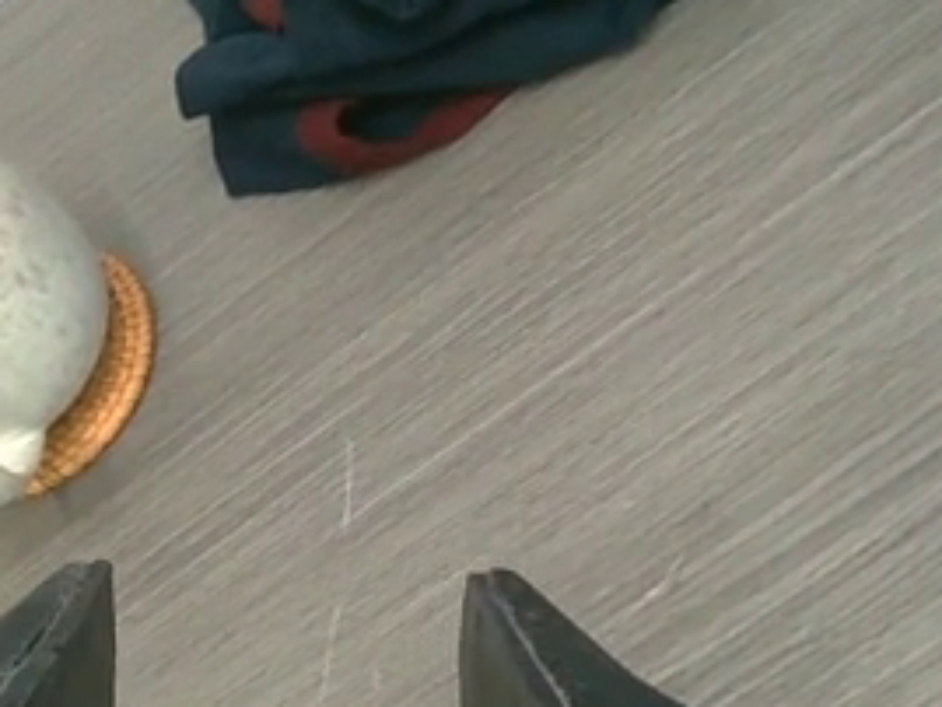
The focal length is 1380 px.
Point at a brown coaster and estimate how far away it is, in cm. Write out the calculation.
Location: (106, 400)
Edge pixels: (75, 473), (140, 281)
Size in the image = √((140 - 75)² + (473 - 281)²) = 203 px
Real size ≈ 7.0 cm
Distance from the camera = focal length · real size / size in the image = 1380 · 7.0 / 203 = 47.6 cm
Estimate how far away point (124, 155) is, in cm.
51.1
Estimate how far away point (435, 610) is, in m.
0.37
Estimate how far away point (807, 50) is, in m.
0.40
